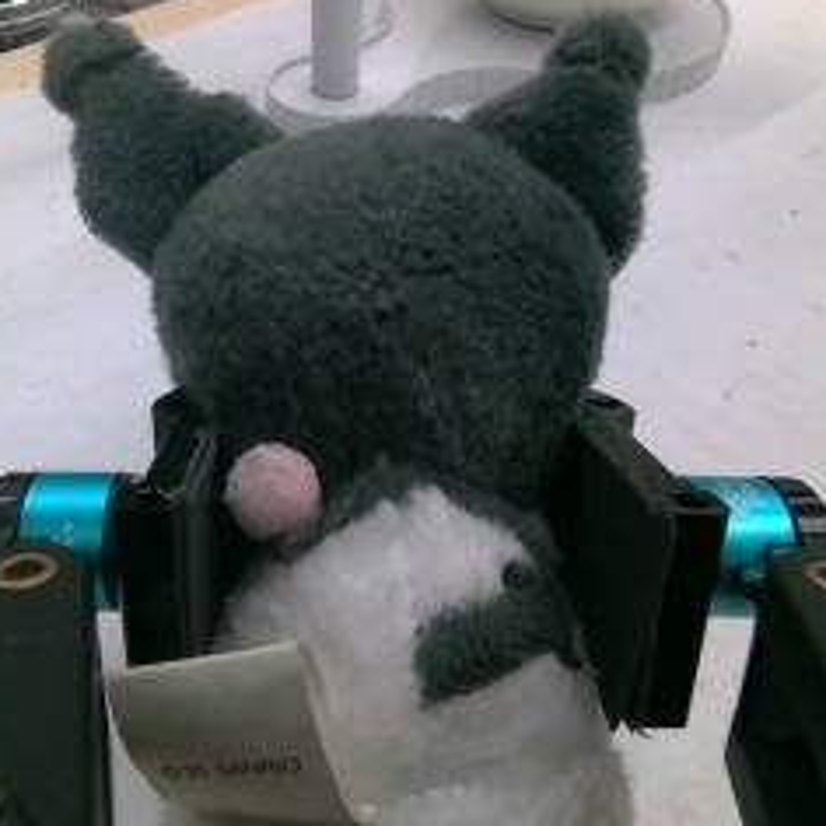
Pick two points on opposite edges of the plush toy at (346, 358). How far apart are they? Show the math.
Real size ≈ 7.0 cm
Endpoints: (346, 124), (346, 771)
Apparent size = 771 - 124 = 647 px
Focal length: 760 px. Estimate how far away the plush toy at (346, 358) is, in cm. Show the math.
Distance = focal length · real size / apparent size = 760 · 7.0 / 647 = 8.2 cm
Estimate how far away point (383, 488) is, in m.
0.080
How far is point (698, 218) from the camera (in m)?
0.280
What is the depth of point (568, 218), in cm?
8.6
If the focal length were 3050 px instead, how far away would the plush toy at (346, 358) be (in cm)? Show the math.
Distance = focal length · real size / apparent size = 3050 · 7.0 / 647 = 33.0 cm
